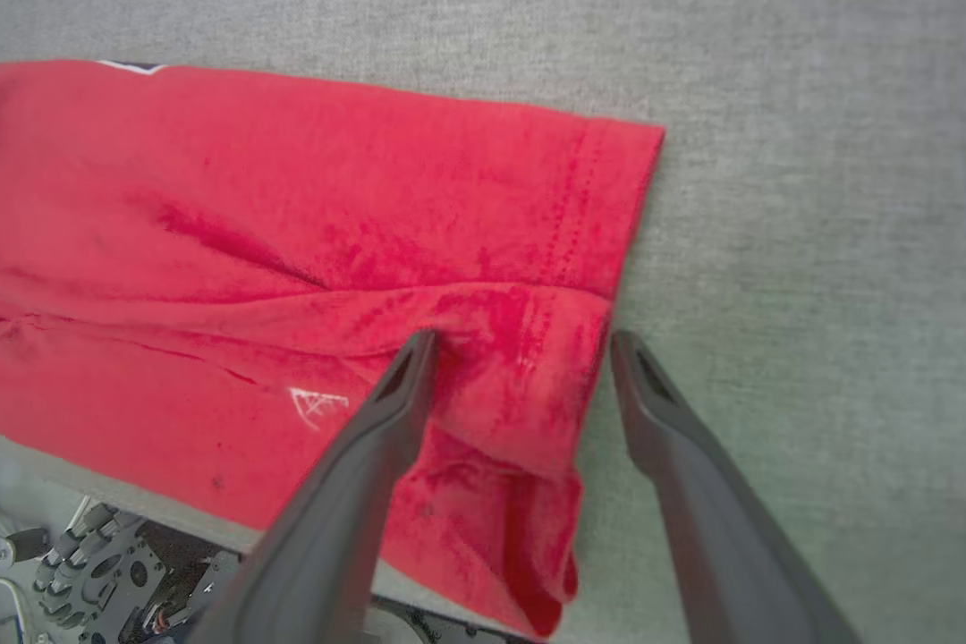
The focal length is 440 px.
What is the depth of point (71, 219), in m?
0.15
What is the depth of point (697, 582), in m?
0.06
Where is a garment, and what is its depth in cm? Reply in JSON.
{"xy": [305, 205], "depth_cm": 12.3}
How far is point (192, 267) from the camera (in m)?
0.14
